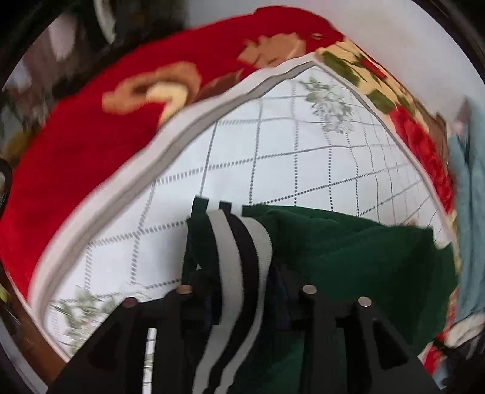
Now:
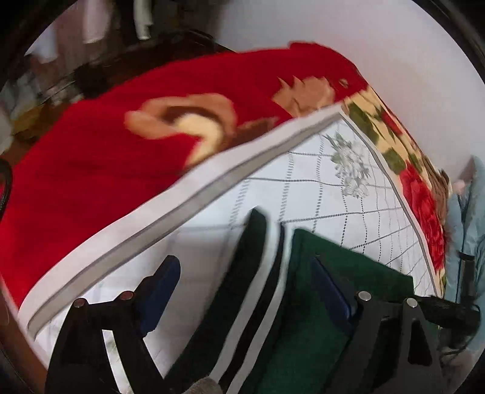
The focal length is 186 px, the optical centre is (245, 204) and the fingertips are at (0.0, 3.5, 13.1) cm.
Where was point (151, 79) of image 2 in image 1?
[121, 65]
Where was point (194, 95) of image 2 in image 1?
[160, 68]
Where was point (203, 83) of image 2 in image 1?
[167, 57]
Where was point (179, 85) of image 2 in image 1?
[147, 63]
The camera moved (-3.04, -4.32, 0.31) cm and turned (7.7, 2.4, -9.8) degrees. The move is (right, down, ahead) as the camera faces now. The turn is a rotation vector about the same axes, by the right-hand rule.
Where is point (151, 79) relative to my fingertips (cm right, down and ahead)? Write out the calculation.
Same point in image 1: (121, 65)
Lens distortion: too large to triangulate
Estimated depth ≈ 20.2 cm
Right of the camera ≈ -13.8 cm
Down from the camera ≈ -18.6 cm
From the fingertips = (right, down, depth) - fingertips = (-13.8, -18.6, 20.2) - (0.0, 3.5, 13.1) = (-13.8, -22.1, 7.1) cm
Between the fingers? no
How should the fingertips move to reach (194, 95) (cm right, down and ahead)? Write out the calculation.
Same point in image 1: (160, 68)
Lens distortion: too large to triangulate
Estimated depth ≈ 22.8 cm
Right of the camera ≈ -7.4 cm
Down from the camera ≈ -15.8 cm
From the fingertips = (right, down, depth) - fingertips = (-7.4, -15.8, 22.8) - (0.0, 3.5, 13.1) = (-7.4, -19.3, 9.7) cm
Between the fingers? no
